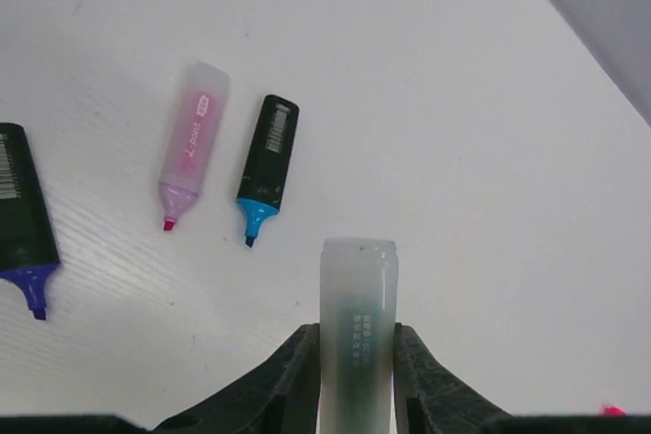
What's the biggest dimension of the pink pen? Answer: 10.6 centimeters
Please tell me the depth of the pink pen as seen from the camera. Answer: 26.9 centimeters
